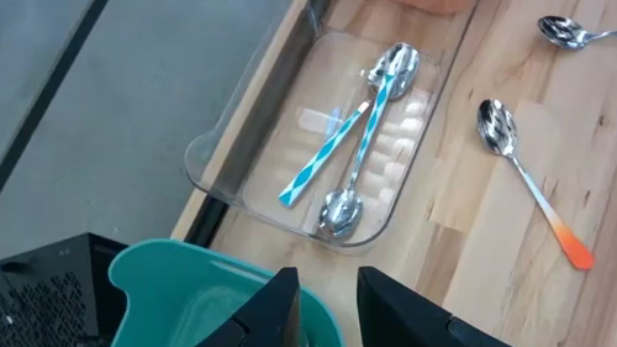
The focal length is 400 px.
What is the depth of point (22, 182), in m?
1.494
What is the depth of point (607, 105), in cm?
36.9
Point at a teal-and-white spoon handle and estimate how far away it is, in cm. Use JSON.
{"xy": [291, 193], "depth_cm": 39.8}
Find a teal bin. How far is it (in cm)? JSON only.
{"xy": [186, 285], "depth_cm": 37.0}
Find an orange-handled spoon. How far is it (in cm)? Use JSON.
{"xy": [497, 130], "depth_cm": 36.5}
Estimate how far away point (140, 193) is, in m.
1.389
